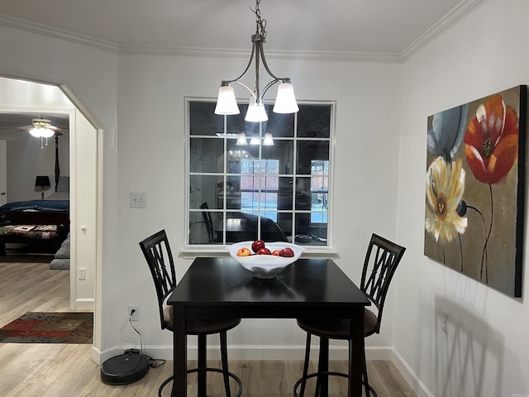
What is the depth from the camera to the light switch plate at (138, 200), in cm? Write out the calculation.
Opposite edges: (129, 200), (146, 200)
Physical size across the view ≈ 13.5 cm
Apparent size = 146 - 129 = 17 px
Focal length ≈ 340 px
Distance = focal length * physical size / apparent size = 340 * 13.5 / 17 = 270.0 cm
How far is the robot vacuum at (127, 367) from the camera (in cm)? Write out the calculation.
Opposite edges: (101, 379), (148, 358)
Physical size across the view ≈ 37.3 cm
Apparent size = sqrt((148 - 101)^2 + (379 - 358)^2) = 51 px
Distance = focal length * physical size / apparent size = 340 * 37.3 / 51 = 248.7 cm
